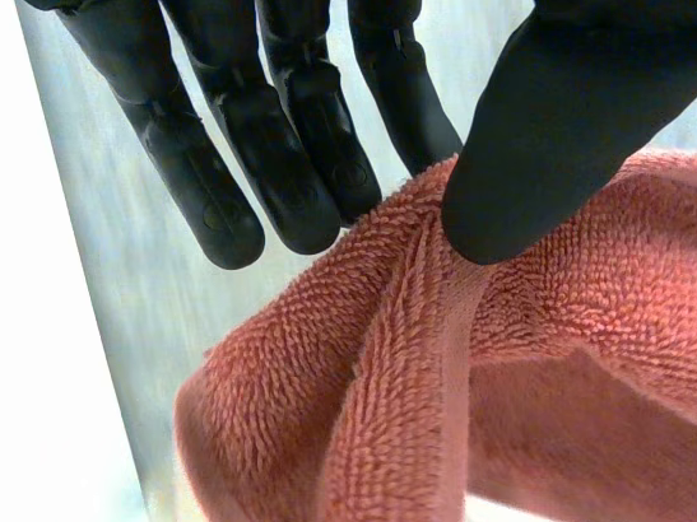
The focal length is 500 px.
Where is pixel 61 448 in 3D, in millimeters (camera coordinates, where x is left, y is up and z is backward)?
(289, -190, -513)

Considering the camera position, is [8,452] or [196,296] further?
[196,296]

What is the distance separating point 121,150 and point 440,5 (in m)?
0.44

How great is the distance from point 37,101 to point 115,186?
133 mm

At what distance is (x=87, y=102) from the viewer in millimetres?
619

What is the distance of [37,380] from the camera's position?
50.6cm

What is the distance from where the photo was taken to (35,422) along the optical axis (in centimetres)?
49.0

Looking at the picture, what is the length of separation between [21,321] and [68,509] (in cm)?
19.1

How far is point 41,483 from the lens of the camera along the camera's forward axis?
0.48m

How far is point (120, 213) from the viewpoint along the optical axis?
0.62m

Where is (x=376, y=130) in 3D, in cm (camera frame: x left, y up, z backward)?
(-3.5, 16.4, -62.6)

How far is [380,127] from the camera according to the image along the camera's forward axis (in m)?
0.63

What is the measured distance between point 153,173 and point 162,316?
177 millimetres

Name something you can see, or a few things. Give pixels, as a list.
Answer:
- towel (570,371)

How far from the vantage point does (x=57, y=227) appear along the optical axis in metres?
0.59

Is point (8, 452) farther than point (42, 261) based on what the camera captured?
No

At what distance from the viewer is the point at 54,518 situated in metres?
0.48

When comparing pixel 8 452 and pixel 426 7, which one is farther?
pixel 426 7
